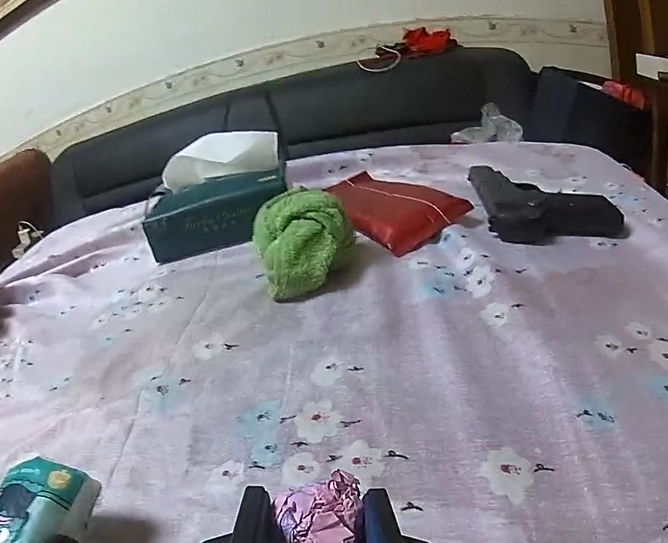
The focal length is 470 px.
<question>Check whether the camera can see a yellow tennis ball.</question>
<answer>No.</answer>
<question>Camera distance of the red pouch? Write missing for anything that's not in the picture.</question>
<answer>379 mm.</answer>
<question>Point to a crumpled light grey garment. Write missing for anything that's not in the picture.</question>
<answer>missing</answer>
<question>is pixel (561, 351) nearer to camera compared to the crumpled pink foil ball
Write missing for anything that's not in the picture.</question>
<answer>No.</answer>
